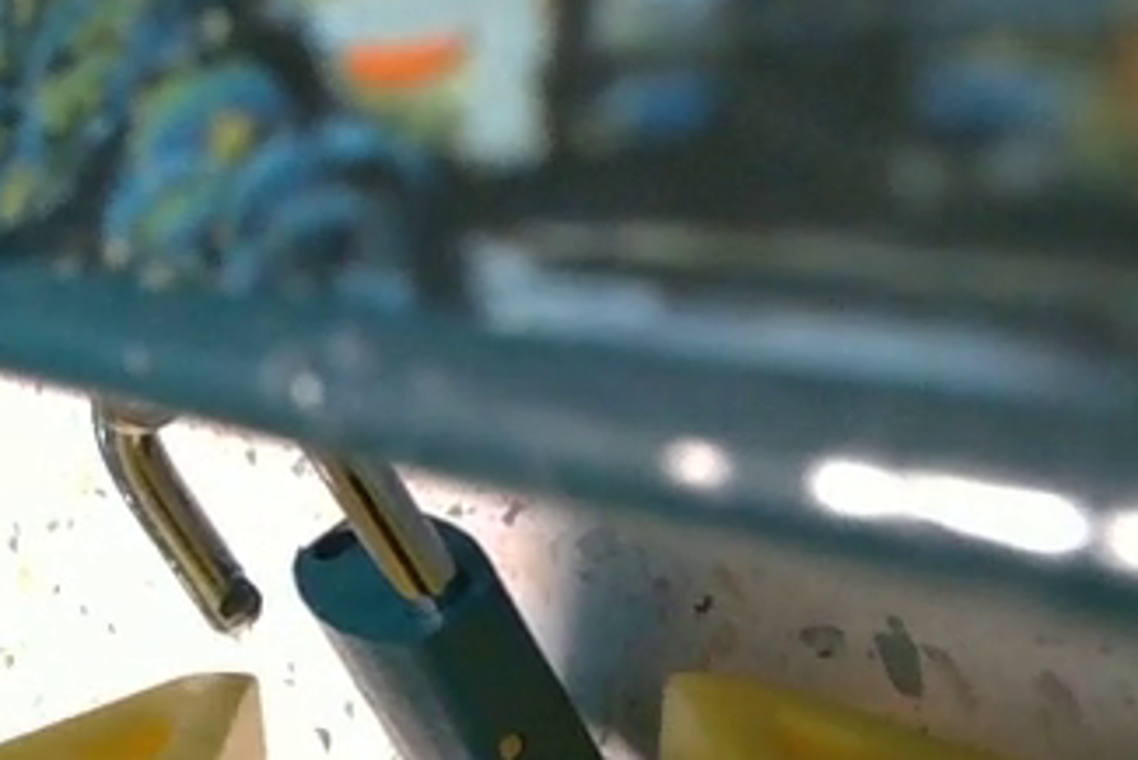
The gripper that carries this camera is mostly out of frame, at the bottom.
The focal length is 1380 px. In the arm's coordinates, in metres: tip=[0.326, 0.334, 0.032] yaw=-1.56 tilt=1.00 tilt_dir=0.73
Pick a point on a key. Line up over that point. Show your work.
Key: at (439, 688)
Where the gripper would land: (463, 736)
Error right in the image ≈ 0.005 m
Error up in the image ≈ 0.004 m
Image right, in the arm's axes = (cos(yaw), sin(yaw)) = (cos(-1.56), sin(-1.56)) = (0.011, -1.000)
Image up, in the arm's axes = (-sin(yaw), cos(yaw)) = (1.000, 0.011)
Move = error right × image right + error up × image up = 0.005 × (0.011, -1.000) + 0.004 × (1.000, 0.011) = (0.004, -0.005) m
New position = tip + move = (0.326, 0.334) + (0.004, -0.005) = (0.330, 0.329) m
Distance to move = √(0.004² + (-0.005)²) = 0.006 m
Lined up before moving (within 0.02 m)? 0.006 < 0.02, so yes
